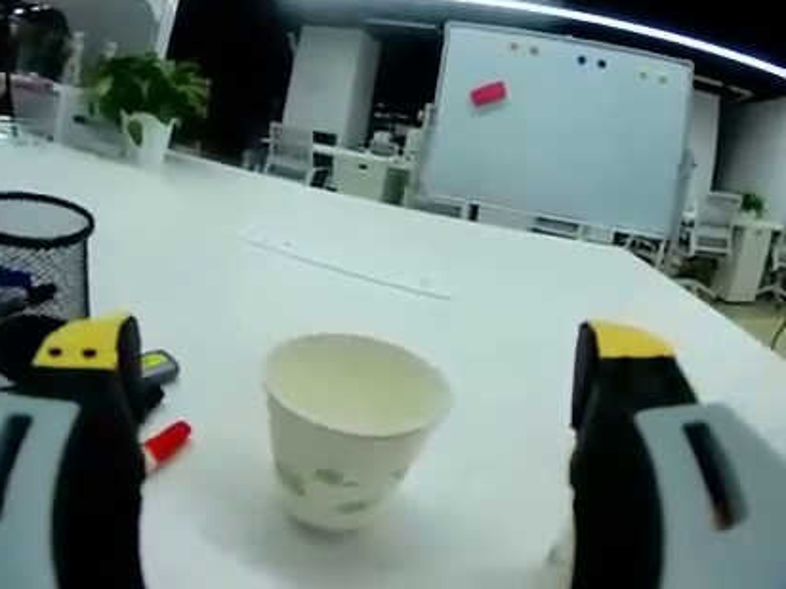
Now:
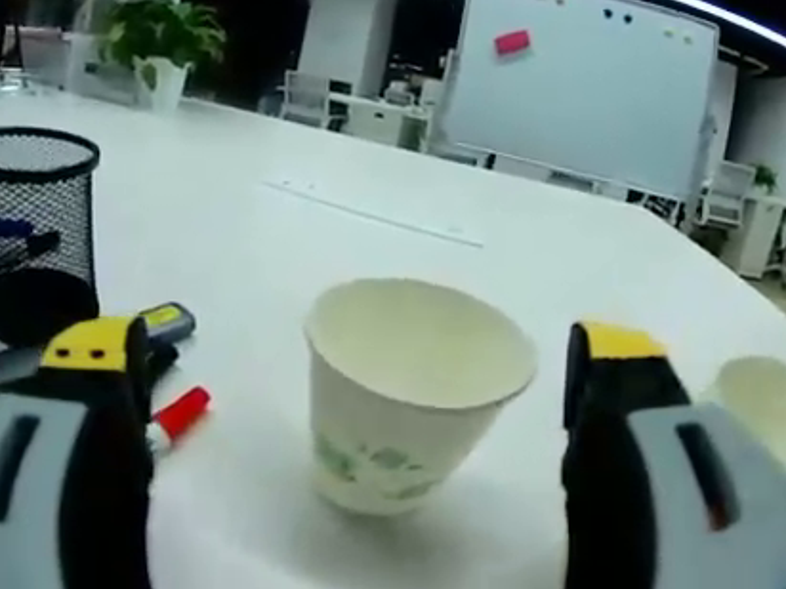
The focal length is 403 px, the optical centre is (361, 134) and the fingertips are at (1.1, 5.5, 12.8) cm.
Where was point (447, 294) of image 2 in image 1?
[387, 348]
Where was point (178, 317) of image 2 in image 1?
[164, 363]
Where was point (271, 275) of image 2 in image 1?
[248, 327]
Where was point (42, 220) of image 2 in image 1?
[46, 278]
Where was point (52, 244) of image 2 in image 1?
[50, 295]
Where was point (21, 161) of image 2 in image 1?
[26, 227]
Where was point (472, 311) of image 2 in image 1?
[405, 363]
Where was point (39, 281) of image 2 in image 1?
[39, 326]
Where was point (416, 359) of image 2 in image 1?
[351, 399]
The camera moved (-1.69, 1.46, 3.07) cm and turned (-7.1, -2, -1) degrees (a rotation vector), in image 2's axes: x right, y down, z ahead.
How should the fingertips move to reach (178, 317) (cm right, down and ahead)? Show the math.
In image 1: (164, 363)
Lens distortion: too large to triangulate
Depth ≈ 18.7 cm
Right of the camera ≈ -10.0 cm
Down from the camera ≈ 10.0 cm
Offset = (right, down, depth) - fingertips = (-10.0, 10.0, 18.7) - (1.1, 5.5, 12.8) = (-11.1, 4.5, 5.9) cm
Would closing now pinch that exact spot? no
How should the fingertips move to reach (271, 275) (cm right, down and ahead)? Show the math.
In image 1: (248, 327)
Lens distortion: too large to triangulate
Depth ≈ 29.0 cm
Right of the camera ≈ -6.8 cm
Down from the camera ≈ 10.8 cm
Offset = (right, down, depth) - fingertips = (-6.8, 10.8, 29.0) - (1.1, 5.5, 12.8) = (-7.9, 5.3, 16.2) cm
Would closing now pinch that exact spot? no
